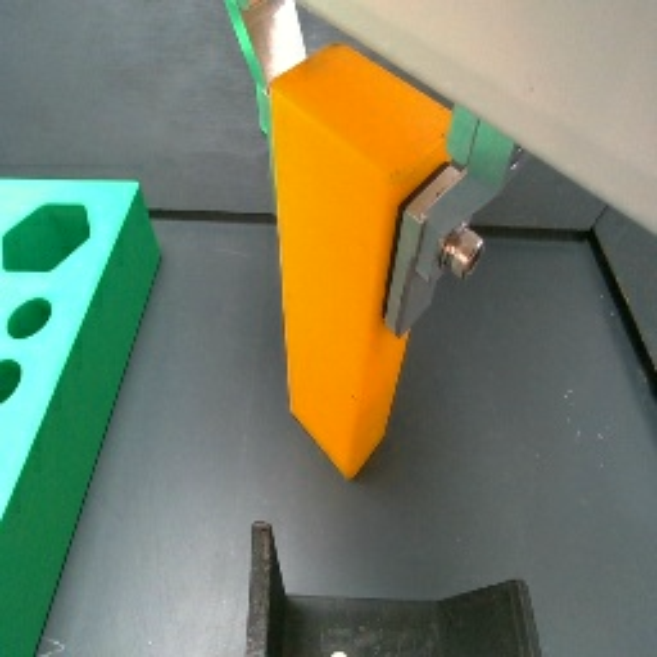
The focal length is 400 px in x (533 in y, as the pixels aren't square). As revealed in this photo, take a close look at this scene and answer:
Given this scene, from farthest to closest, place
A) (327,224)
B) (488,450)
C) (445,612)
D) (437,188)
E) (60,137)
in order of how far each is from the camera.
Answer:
(60,137), (488,450), (445,612), (327,224), (437,188)

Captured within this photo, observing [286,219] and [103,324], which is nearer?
[286,219]

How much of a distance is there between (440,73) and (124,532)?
0.21 m

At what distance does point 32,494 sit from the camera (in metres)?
0.18

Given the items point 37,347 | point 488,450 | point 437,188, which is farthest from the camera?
point 488,450

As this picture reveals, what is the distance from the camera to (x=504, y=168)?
90mm

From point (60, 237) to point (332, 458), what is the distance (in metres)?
0.22

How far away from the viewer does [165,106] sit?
0.31 m

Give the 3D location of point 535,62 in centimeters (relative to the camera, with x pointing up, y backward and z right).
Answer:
(3.1, -6.1, 3.3)

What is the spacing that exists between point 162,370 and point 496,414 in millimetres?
207

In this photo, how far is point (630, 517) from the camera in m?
0.21

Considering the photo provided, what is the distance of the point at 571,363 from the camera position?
10.15 inches

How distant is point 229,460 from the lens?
226 millimetres

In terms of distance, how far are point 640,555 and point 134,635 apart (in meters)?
0.25

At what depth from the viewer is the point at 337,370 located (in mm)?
170

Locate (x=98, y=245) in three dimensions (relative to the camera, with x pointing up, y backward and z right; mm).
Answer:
(39, -240, -133)

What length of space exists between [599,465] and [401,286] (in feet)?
0.59

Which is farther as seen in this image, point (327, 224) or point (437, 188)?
point (327, 224)

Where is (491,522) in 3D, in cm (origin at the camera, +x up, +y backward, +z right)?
(-7.5, -20.8, 8.9)

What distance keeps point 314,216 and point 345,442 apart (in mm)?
95

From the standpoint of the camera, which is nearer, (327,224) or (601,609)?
(327,224)

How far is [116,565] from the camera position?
198mm

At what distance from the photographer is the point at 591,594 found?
19.1 cm
